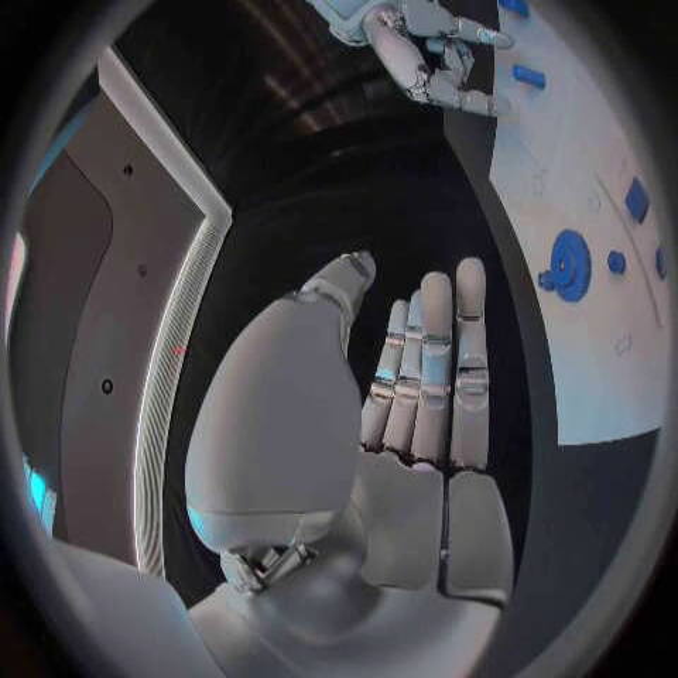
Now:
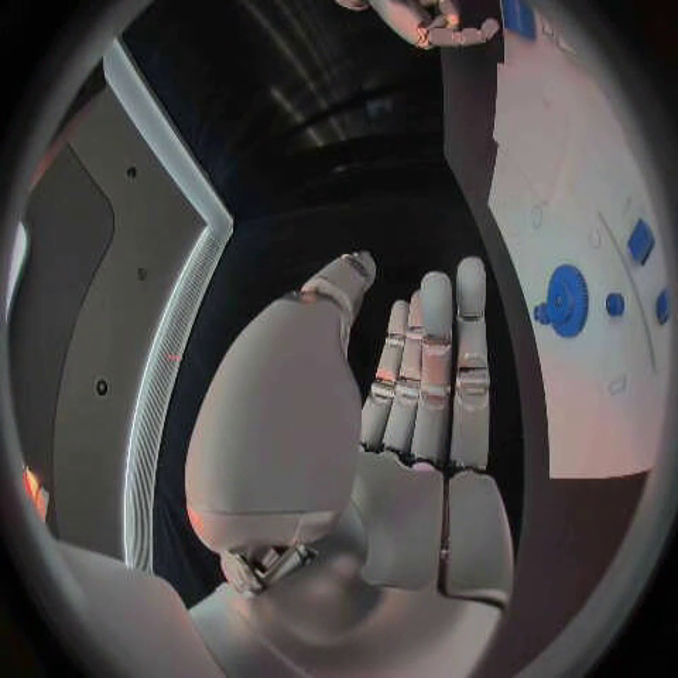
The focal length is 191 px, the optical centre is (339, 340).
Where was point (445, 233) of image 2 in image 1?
[446, 212]
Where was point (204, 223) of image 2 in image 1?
[202, 215]
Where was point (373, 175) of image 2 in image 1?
[372, 158]
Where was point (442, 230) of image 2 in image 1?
[443, 210]
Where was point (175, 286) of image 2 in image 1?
[177, 280]
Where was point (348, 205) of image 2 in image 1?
[347, 188]
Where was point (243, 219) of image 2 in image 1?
[242, 208]
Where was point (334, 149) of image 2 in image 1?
[331, 133]
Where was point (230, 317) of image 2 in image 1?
[233, 306]
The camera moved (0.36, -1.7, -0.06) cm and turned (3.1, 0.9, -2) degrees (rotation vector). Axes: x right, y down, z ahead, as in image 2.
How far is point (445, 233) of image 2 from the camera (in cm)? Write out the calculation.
Match in image 1: (446, 212)
Lens distortion: too large to triangulate
Depth by eye ≈ 79.8 cm
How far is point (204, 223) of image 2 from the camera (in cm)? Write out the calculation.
Match in image 1: (202, 215)
Lens distortion: too large to triangulate
Depth by eye ≈ 139.4 cm
